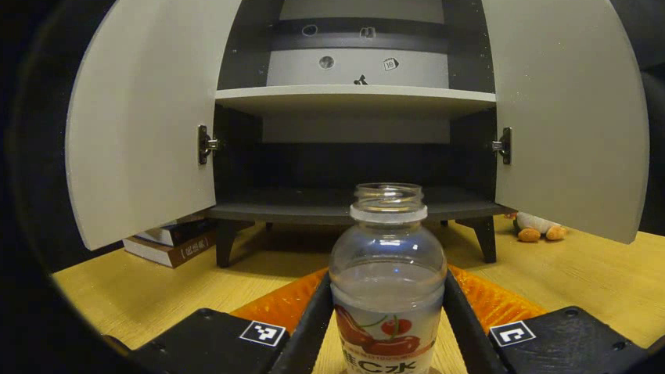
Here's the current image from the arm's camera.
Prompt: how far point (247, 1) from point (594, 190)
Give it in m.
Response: In the real scene, point (247, 1) and point (594, 190) are separated by 0.635 m, point to point.

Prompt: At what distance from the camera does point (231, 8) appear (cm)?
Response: The estimated depth of point (231, 8) from the camera is 29.0 cm.

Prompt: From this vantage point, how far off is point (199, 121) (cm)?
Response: The depth of point (199, 121) is 30.0 cm.

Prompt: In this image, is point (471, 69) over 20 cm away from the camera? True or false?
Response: True

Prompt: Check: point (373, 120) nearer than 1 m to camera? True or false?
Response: True

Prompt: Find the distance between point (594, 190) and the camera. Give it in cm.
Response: In camera coordinates, point (594, 190) has a depth of 13.8 cm.

